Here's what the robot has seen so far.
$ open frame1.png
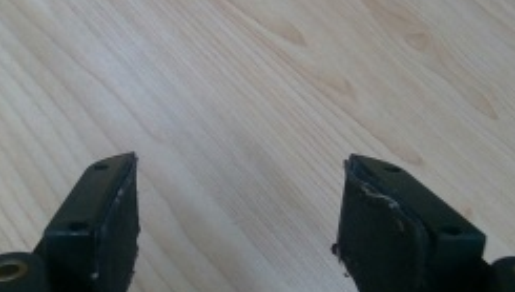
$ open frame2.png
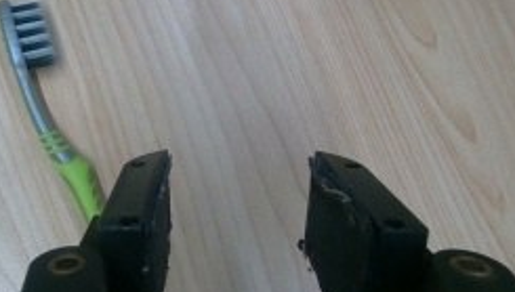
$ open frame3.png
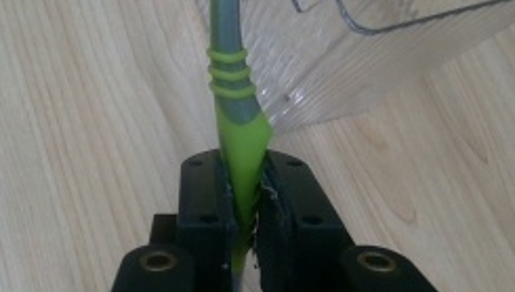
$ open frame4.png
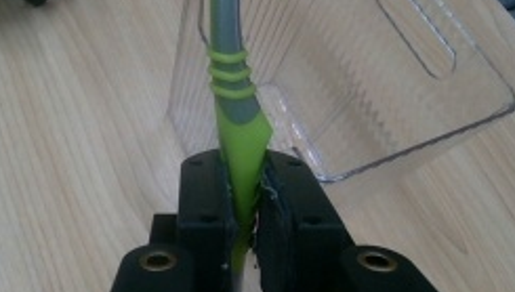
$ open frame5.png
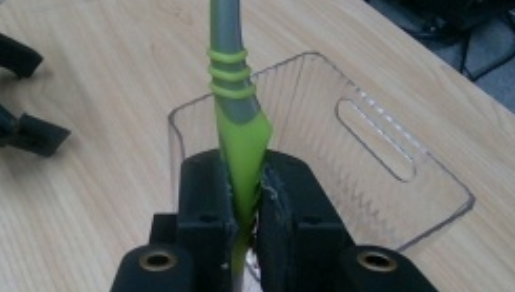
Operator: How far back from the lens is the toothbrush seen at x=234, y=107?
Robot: 9 cm
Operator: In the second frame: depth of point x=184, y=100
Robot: 20 cm
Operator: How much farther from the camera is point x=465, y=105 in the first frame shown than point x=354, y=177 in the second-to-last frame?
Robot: 10 cm
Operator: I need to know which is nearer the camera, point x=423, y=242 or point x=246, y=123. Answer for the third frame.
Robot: point x=246, y=123
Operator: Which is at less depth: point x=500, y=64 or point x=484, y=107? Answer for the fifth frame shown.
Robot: point x=484, y=107
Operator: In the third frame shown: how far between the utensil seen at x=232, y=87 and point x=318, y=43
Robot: 7 cm
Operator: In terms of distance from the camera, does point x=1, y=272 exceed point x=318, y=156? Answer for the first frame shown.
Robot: no
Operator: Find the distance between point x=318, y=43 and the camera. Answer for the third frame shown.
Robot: 15 cm
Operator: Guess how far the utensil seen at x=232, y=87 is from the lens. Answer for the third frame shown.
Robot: 9 cm
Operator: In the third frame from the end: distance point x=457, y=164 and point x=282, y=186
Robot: 21 cm
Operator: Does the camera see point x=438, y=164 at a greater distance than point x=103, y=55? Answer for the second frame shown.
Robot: yes
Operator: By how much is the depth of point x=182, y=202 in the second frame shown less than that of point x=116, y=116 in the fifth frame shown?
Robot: 17 cm
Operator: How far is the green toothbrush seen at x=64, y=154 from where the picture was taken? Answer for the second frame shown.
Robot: 16 cm
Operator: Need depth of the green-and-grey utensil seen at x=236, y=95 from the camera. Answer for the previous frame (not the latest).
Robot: 9 cm
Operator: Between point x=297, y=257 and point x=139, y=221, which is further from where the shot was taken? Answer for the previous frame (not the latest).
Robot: point x=139, y=221
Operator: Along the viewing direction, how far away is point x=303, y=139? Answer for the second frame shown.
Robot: 21 cm
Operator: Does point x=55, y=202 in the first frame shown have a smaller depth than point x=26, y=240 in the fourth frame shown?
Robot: yes
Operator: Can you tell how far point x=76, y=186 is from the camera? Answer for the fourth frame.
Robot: 23 cm
